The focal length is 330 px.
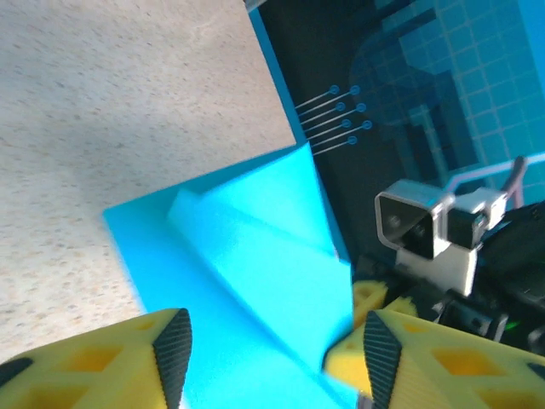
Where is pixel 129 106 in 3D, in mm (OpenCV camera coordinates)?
(-161, -110, 371)

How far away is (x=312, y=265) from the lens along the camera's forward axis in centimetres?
15.5

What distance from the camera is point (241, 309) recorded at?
0.15m

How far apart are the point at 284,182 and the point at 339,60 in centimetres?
61.6

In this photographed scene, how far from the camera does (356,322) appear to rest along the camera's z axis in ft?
0.65

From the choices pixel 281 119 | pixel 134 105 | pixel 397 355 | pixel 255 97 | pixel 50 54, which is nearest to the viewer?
pixel 397 355

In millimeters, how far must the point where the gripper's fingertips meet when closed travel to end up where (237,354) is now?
73

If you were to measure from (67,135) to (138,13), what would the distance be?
0.698ft

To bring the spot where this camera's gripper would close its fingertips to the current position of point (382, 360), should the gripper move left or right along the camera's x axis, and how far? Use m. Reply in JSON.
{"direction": "right", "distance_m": 0.027}

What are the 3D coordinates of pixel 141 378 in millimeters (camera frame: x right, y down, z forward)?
(-27, 36, 67)

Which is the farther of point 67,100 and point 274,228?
point 67,100

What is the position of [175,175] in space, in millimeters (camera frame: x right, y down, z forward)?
(-116, -34, 399)

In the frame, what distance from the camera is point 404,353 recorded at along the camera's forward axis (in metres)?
0.07

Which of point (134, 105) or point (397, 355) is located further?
point (134, 105)

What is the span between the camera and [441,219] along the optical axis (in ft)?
0.64

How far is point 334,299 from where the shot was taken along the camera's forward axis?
0.17m

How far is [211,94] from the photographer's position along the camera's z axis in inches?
19.57

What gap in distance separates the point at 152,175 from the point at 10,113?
137mm

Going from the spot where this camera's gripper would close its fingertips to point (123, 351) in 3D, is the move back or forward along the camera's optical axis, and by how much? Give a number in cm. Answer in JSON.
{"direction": "back", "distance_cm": 2.7}

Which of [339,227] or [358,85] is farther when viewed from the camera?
[339,227]

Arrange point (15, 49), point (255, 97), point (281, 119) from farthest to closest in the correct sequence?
point (281, 119) > point (255, 97) > point (15, 49)

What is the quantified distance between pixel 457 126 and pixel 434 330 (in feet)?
2.06

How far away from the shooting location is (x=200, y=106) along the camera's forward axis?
0.47 m

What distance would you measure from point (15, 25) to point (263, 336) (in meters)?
0.34

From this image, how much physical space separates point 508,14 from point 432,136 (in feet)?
0.71

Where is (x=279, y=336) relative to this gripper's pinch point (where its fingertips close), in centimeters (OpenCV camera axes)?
(0.2, 2.9, 6.5)

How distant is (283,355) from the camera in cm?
16.8
